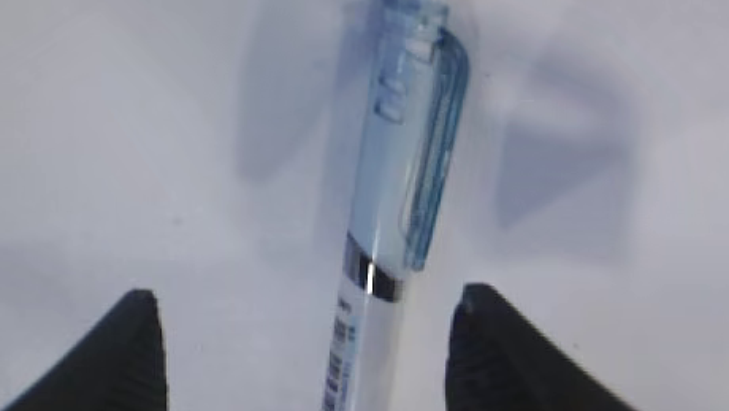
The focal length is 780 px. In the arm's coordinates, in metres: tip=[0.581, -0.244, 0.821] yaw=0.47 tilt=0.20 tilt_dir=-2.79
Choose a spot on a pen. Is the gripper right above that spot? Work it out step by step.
Pen: at (422, 65)
Going straight down, the gripper lands at: (325, 228)
Gap right in the image ≈ 0.015 m
Gap up in the image ≈ 0.033 m
Image right, in the arm's axes = (cos(yaw), sin(yaw)) = (cos(0.47), sin(0.47)) = (0.892, 0.453)
Image up, in the arm's axes = (-sin(yaw), cos(yaw)) = (-0.453, 0.892)
Move = gap right × image right + gap up × image up = 0.015 × (0.892, 0.453) + 0.033 × (-0.453, 0.892) = (-0.002, 0.036) m
Target = tip + move = (0.581, -0.244) + (-0.002, 0.036) = (0.579, -0.208) m
Distance to move = √((-0.002)² + 0.036²) = 0.036 m
Lined up (within 0.02 m)? 0.036 ≥ 0.02, so no
